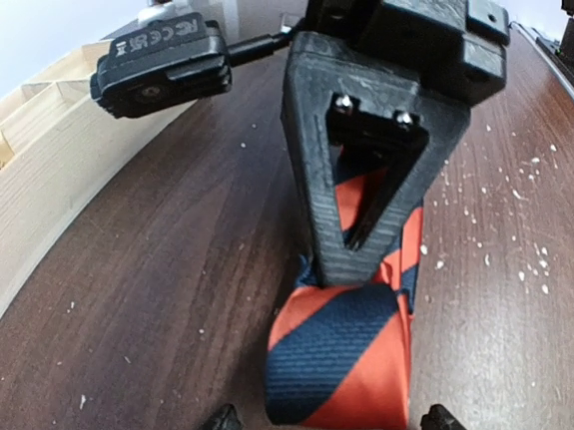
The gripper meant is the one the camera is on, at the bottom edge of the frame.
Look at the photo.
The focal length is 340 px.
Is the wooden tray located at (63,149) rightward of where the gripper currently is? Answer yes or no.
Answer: No.
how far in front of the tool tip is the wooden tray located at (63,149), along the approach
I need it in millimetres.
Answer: 81 millimetres.
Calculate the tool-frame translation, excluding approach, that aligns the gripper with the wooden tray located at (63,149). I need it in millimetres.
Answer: 143 millimetres left, then 80 millimetres up.
